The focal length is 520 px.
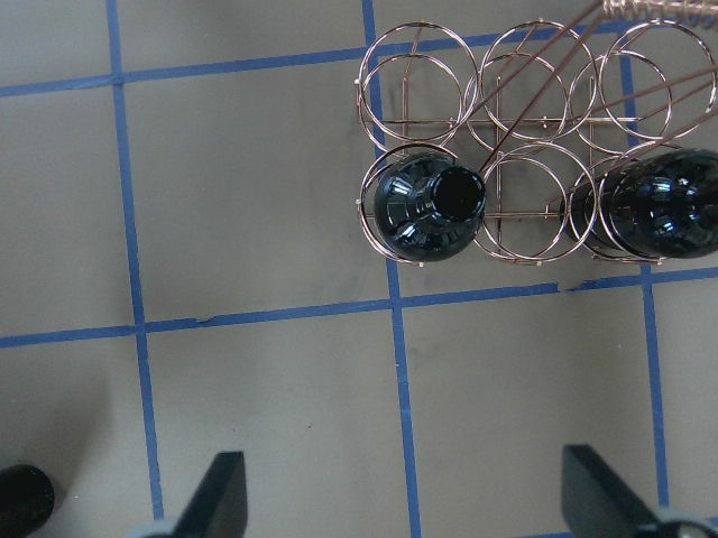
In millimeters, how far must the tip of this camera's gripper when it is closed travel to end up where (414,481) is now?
367

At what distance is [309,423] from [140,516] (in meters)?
0.187

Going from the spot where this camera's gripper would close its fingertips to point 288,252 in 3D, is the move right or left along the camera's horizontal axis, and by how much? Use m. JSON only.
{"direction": "left", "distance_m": 0.084}

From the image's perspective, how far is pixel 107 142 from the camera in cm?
49.2

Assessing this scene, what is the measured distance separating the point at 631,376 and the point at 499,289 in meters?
0.149

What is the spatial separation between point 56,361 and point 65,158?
195 millimetres

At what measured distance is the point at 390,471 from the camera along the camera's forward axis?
0.494m

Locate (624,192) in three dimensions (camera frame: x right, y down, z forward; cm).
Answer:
(17.8, -5.1, 35.7)

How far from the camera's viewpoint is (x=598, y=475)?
0.414 feet

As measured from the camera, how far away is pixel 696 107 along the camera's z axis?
48.7cm

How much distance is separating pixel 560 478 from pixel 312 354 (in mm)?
264

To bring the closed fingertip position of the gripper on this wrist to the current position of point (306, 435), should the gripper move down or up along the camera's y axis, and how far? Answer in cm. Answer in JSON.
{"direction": "down", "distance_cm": 10.2}

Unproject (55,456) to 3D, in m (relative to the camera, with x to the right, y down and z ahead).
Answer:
(-0.300, 0.185, 0.498)

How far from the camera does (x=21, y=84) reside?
492 mm

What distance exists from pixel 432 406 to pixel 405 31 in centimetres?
35.6

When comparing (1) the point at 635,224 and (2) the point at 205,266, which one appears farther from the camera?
(2) the point at 205,266

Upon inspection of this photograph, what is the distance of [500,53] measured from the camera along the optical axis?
0.489 metres

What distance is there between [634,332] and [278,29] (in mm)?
442

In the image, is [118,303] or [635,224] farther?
[118,303]

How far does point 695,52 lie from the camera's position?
48.7 cm

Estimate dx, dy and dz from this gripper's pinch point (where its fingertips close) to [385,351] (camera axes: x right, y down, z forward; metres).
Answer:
(0.008, 0.022, 0.333)

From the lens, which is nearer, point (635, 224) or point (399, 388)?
point (635, 224)

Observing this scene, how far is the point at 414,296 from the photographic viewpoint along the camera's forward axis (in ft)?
1.613

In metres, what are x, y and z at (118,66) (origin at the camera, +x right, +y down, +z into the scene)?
(-0.235, -0.189, 0.491)

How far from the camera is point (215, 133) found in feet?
1.611
